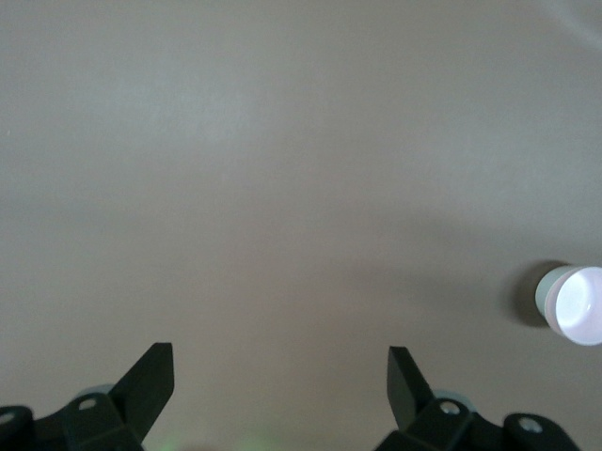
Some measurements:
Question: Given 30 cm, is pixel (241, 102) nearer the camera than that? Yes or no?
Answer: No

Question: Given 39 cm, is pixel (441, 248) nearer the camera than that? Yes or no?
Answer: No

Question: Given 30 cm, is pixel (579, 306) nearer the camera than that? Yes or no?
Answer: No

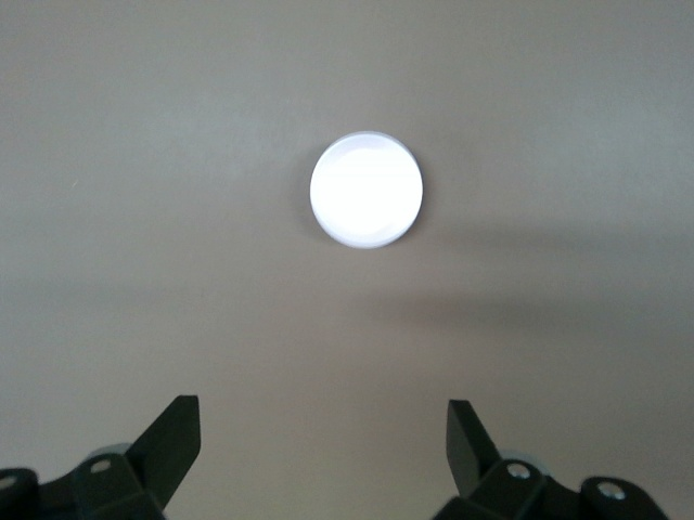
Question: Given 20 cm, is pixel (361, 54) nearer the camera than that? Yes or no?
Answer: No

Question: Given 33 cm, is pixel (310, 25) nearer the camera than that? Yes or no?
Answer: No

Question: Given 30 cm, is pixel (473, 387) nearer the camera than that? Yes or no?
Answer: No

